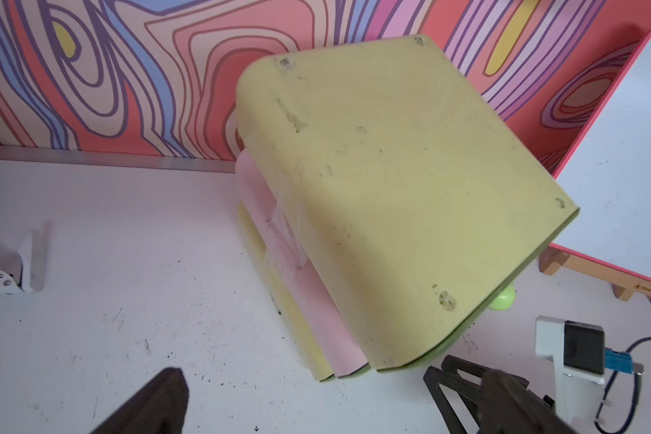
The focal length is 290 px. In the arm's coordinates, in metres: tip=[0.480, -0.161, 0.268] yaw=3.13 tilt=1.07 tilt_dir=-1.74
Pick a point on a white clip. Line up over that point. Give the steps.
White clip: pixel (4, 283)
Where the gripper would land: (270, 412)
Offset right in the image ~ -0.254 m
Offset up in the image ~ 0.091 m
Image right, in the arm's axes = (cos(yaw), sin(yaw)) = (cos(3.13), sin(3.13)) = (-1.000, 0.012)
Image up, in the arm's axes = (-sin(yaw), cos(yaw)) = (-0.012, -1.000)
Move = offset right * image right + offset up * image up = -0.254 * (-1.000, 0.012) + 0.091 * (-0.012, -1.000) = (0.253, -0.094) m
New position = tip + move = (0.480, -0.161) + (0.253, -0.094) = (0.733, -0.255) m
Distance to move = sqrt(0.253**2 + (-0.094)**2) = 0.270 m
Lined up before moving (within 0.02 m)? 0.270 >= 0.02, so no
